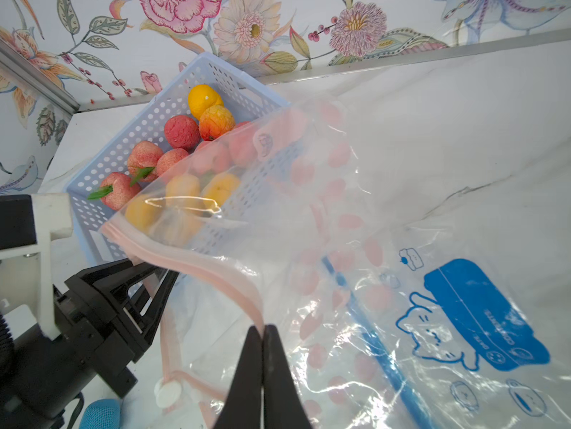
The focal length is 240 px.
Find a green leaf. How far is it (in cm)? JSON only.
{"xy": [97, 41], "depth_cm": 48.8}
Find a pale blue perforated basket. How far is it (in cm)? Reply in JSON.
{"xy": [251, 101], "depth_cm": 39.1}
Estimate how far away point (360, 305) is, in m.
0.29
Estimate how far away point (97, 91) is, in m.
0.60
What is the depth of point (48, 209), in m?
0.15
